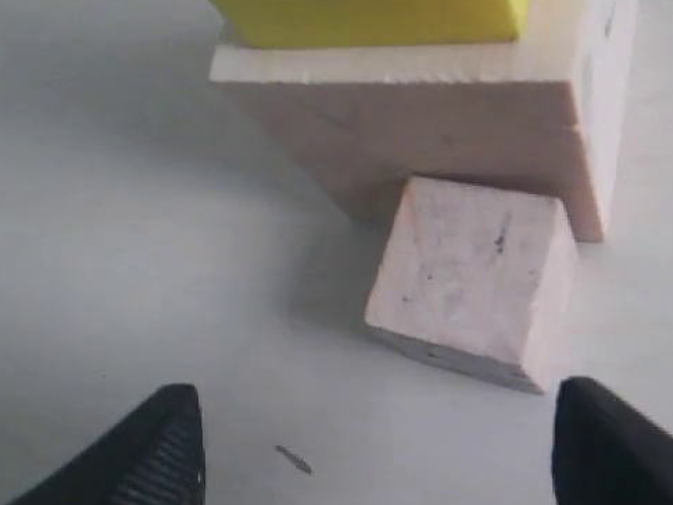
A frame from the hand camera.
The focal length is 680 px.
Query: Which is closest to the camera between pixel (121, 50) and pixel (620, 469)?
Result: Of pixel (121, 50) and pixel (620, 469), the shallower in depth is pixel (620, 469).
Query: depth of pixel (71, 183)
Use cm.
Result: The camera sees pixel (71, 183) at a depth of 28.6cm.
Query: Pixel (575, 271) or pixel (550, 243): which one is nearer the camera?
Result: Looking at pixel (575, 271) and pixel (550, 243), what sits nearer the lens is pixel (550, 243).
